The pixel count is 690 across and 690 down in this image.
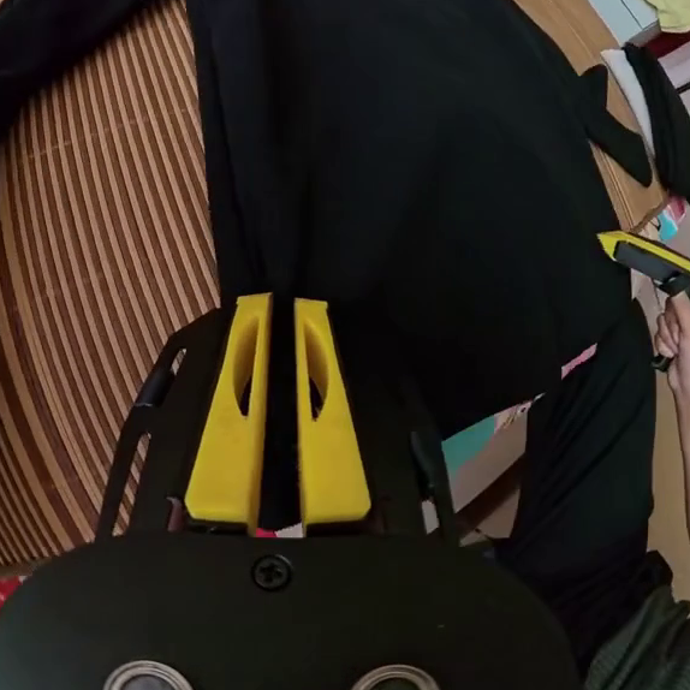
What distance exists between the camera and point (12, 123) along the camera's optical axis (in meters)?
0.147

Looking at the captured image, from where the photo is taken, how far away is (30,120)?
154 millimetres

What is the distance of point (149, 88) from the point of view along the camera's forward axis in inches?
7.69

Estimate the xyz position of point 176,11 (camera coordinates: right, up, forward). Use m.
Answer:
(-0.151, 0.324, 0.198)

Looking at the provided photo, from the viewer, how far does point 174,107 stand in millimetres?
201

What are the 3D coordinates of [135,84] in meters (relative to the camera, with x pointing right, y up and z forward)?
(-0.167, 0.215, 0.191)

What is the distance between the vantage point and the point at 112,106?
0.183 meters

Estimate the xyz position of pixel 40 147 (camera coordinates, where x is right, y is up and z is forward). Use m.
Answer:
(-0.224, 0.146, 0.157)

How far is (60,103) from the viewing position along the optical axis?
0.536ft

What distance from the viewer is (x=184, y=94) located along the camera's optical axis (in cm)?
20.3

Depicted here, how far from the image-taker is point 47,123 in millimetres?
159

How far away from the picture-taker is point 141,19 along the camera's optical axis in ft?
0.619
